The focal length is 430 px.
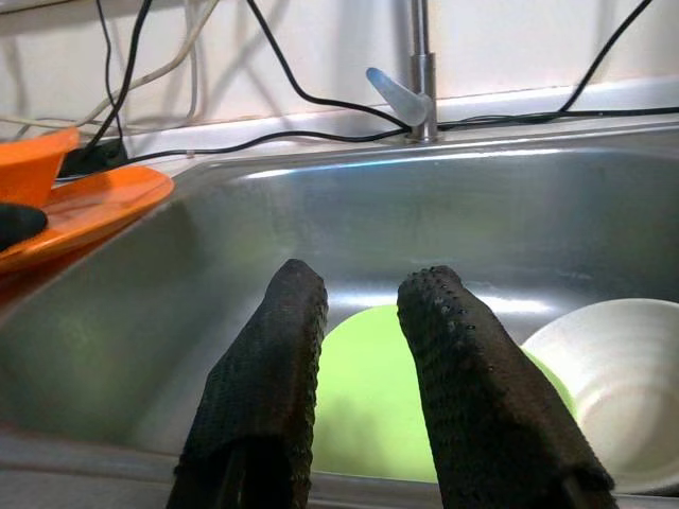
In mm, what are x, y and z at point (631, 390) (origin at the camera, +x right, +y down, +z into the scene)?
(221, 112, 322)

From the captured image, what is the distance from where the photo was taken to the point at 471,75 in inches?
18.96

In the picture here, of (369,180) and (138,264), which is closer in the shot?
(138,264)

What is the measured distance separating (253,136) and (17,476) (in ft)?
1.55

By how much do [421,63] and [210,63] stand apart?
271 mm

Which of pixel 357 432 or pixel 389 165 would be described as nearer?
pixel 357 432

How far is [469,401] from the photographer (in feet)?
0.22

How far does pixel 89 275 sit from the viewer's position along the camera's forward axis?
0.976ft

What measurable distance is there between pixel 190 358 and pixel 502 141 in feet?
1.22

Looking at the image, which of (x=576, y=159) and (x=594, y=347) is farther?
(x=576, y=159)

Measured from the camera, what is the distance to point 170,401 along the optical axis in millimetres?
363

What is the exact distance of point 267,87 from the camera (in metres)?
0.53

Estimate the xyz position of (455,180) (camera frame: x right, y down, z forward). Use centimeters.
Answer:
(11.5, -6.6, 43.2)

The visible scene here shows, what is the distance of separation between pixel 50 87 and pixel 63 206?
1.122 ft

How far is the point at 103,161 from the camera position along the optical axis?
0.55 metres

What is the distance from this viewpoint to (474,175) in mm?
425

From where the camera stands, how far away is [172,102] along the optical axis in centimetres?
56.1

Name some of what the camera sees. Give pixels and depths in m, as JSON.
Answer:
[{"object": "faucet", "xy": [419, 74], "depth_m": 0.429}]
